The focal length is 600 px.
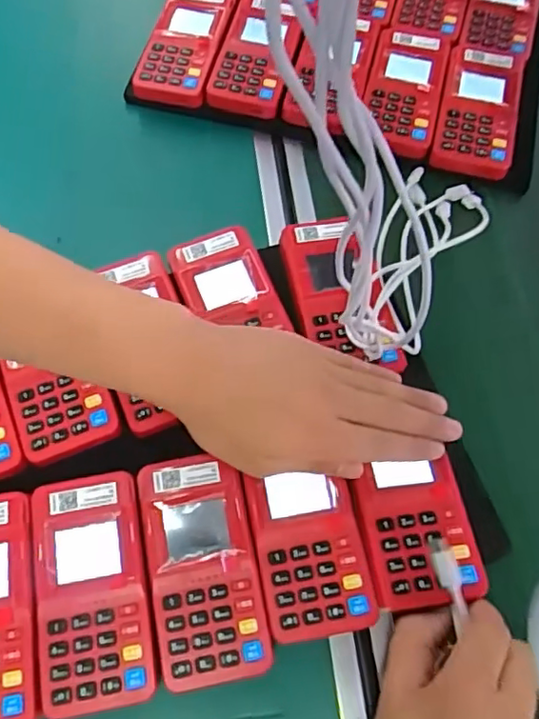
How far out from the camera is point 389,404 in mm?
356

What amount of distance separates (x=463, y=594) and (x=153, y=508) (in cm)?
17.6

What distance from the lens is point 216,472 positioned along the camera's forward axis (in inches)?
14.19

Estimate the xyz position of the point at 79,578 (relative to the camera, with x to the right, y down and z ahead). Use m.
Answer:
(-0.107, 0.123, 0.341)

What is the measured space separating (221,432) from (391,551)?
0.117 metres

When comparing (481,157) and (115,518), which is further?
(481,157)

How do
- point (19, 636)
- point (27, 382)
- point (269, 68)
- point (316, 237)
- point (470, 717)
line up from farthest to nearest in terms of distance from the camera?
point (269, 68), point (316, 237), point (27, 382), point (19, 636), point (470, 717)

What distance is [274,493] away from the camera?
0.359 meters

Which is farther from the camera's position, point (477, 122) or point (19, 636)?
point (477, 122)

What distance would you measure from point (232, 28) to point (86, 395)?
1.080 ft

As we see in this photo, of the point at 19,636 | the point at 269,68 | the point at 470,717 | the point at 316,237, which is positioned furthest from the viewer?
the point at 269,68

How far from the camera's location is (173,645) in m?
0.331

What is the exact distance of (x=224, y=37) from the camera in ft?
1.590

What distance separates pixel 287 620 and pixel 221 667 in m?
0.042

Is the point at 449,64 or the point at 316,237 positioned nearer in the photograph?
the point at 316,237

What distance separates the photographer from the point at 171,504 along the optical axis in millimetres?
356

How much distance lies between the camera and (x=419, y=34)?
0.488 metres

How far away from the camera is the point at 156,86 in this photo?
47.5cm

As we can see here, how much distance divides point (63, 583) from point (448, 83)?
1.457 feet

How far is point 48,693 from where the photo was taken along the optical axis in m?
0.322

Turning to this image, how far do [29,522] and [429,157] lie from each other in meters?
0.378

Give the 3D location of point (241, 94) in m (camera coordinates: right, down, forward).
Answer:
(-0.022, -0.212, 0.468)

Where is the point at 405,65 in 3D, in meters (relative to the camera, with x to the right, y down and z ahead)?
(0.109, -0.236, 0.474)
